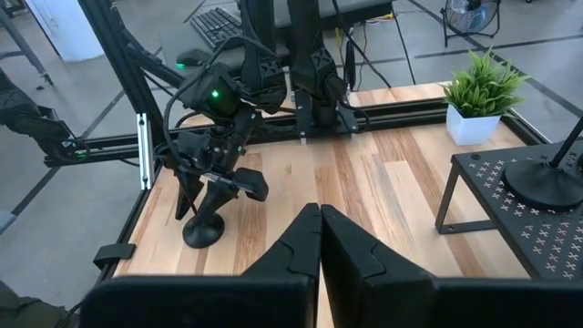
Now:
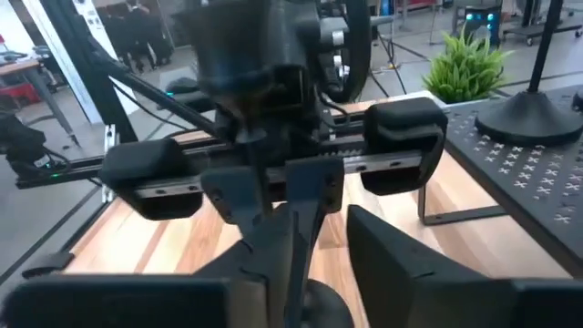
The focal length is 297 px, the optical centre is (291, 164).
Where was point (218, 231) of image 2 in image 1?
[263, 228]
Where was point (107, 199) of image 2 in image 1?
[146, 186]
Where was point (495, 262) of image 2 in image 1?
[492, 271]
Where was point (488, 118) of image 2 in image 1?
[514, 179]
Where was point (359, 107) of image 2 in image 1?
[374, 99]
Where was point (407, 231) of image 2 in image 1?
[425, 239]
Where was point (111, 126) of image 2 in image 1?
[142, 114]
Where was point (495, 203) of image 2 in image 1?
hidden
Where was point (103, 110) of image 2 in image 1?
[134, 99]
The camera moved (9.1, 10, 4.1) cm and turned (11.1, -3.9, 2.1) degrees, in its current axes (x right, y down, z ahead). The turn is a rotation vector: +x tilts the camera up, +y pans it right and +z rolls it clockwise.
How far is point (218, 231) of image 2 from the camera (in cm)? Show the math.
Same point in image 1: (263, 228)
Lens distortion: small
Without the rotation = (263, 228) rotated by (-11.1, 3.9, -2.1) degrees = (286, 292)
Parallax in x = 286 − 218 = 68 px
Pixels from centre = 286 − 291 = -5 px
Depth = (focal length × move right − pixels from centre × move ahead) ÷ parallax = (297 × 9.1 − (-5) × 4.1) ÷ 68 = (2702.7 − (-20.5)) ÷ 68 = 2723.2 ÷ 68 = 40.0 cm
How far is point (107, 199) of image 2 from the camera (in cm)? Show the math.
Same point in image 1: (146, 186)
Lens distortion: small
Without the rotation = (146, 186) rotated by (-11.1, 3.9, -2.1) degrees = (168, 249)
Parallax in x = 168 − 107 = 61 px
Pixels from centre = 168 − 291 = -123 px
Depth = (focal length × move right − pixels from centre × move ahead) ÷ parallax = (297 × 9.1 − (-123) × 4.1) ÷ 61 = (2702.7 − (-504.3)) ÷ 61 = 3207 ÷ 61 = 52.6 cm
